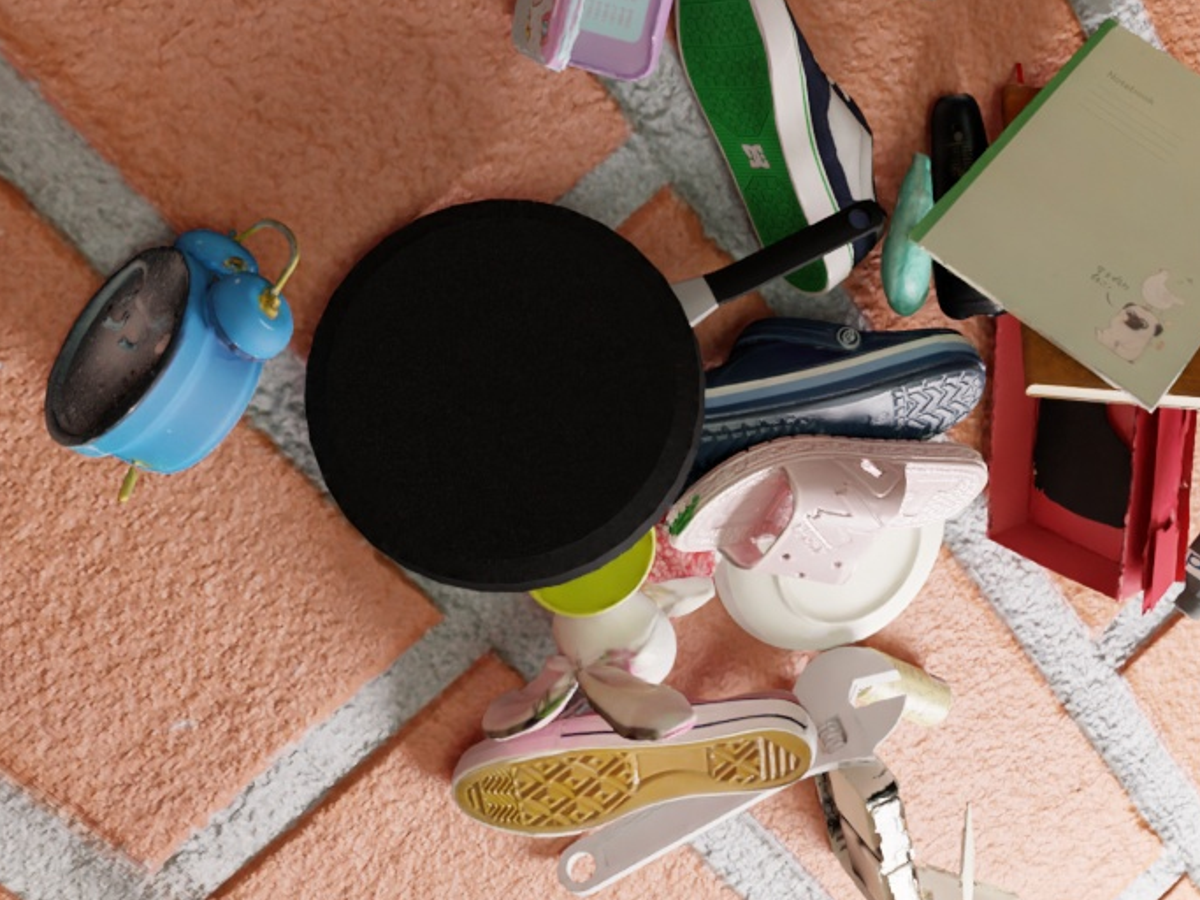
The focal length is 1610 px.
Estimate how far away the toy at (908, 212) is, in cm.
103.3
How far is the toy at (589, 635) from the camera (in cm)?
101.4
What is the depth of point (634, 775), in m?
1.02
